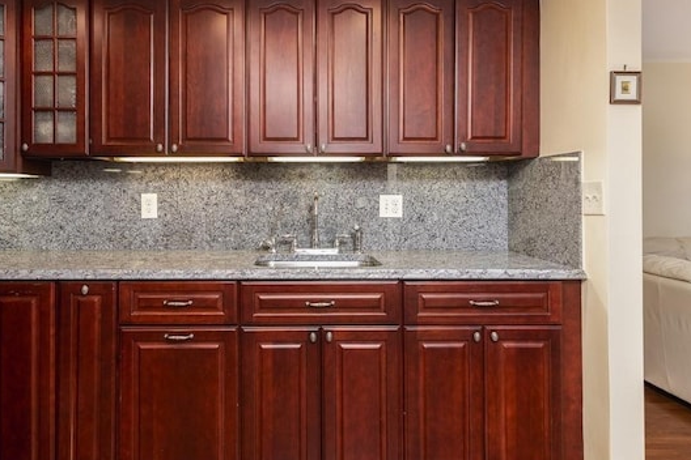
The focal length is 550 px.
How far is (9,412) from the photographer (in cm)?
201

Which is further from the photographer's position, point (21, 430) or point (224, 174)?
point (224, 174)

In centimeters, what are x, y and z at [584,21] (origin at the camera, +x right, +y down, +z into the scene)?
(89, -78, 211)

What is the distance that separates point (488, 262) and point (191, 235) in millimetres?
1438

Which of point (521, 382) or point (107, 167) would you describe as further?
point (107, 167)

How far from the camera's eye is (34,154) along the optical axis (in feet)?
7.91

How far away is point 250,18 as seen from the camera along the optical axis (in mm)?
2435

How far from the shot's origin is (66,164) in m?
2.71

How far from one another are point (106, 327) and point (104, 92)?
105cm

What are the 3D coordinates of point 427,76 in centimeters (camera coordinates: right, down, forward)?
(36, -68, 246)

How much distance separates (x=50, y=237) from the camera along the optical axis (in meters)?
2.70

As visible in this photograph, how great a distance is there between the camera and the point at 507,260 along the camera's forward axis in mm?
2376

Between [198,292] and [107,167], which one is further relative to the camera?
[107,167]

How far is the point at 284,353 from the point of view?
2.07 meters

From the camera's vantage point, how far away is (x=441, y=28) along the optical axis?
8.08ft

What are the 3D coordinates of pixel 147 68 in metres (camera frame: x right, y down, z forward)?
(-0.87, -0.71, 2.40)

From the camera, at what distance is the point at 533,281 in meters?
2.11

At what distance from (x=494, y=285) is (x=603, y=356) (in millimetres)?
442

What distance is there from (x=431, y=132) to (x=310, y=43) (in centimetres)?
66

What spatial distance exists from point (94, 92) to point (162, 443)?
4.97 ft

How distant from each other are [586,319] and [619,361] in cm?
19
